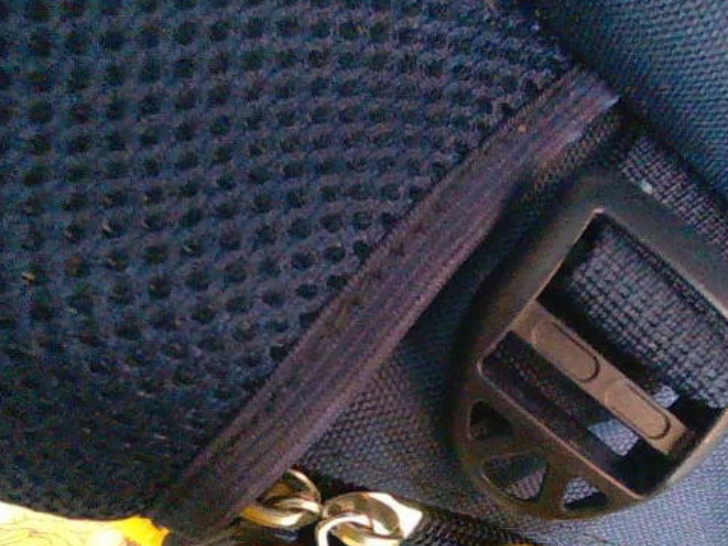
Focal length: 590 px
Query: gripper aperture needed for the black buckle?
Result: 3.6 centimetres
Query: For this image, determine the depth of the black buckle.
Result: 7.4 centimetres
